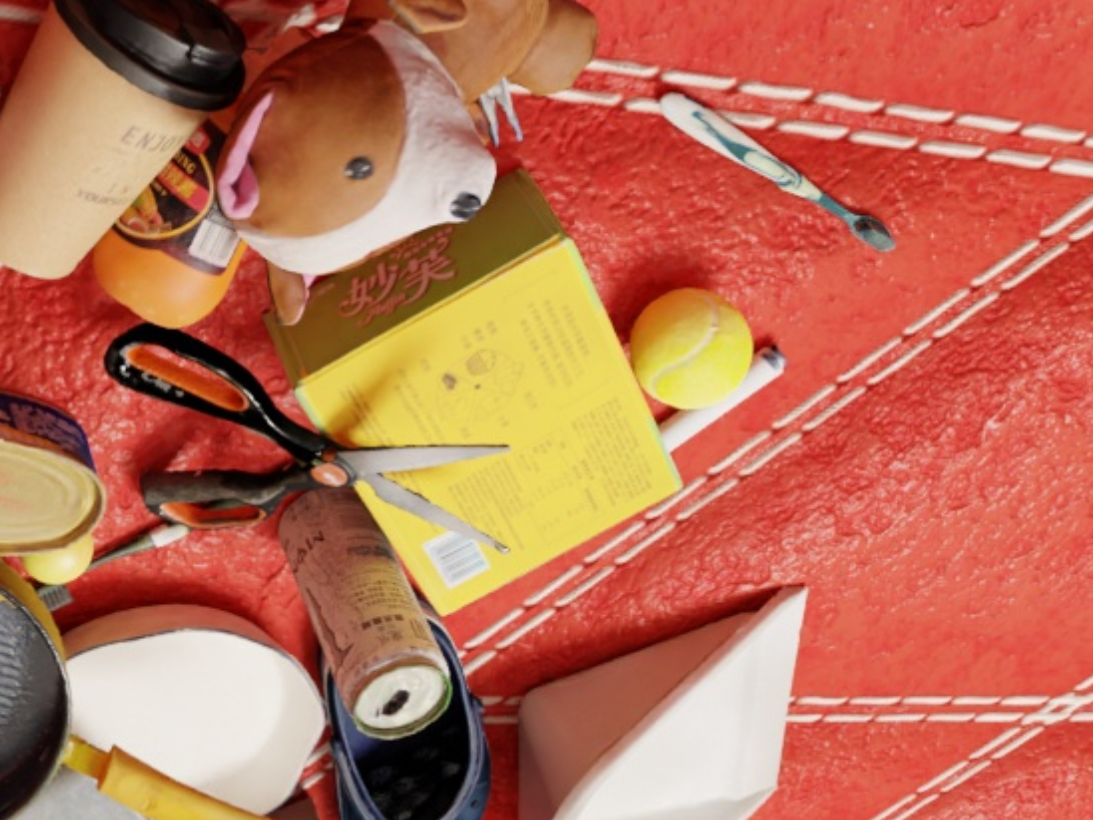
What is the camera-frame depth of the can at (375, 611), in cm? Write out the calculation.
Edges: (320, 487), (414, 733)
Actual size across the view ~ 14.3 cm
Size in the image = sqrt((414 - 320)**2 + (733 - 487)**2) = 263 px
Focal length ~ 1830 px
Distance from the camera = focal length * actual size / size in the image = 1830 * 14.3 / 263 = 99.5 cm
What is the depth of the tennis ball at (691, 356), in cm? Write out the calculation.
Edges: (628, 348), (754, 348)
Actual size across the view ~ 6.9 cm
Size in the image = 754 - 628 = 126 px
Distance from the camera = focal length * actual size / size in the image = 1830 * 6.9 / 126 = 100.2 cm
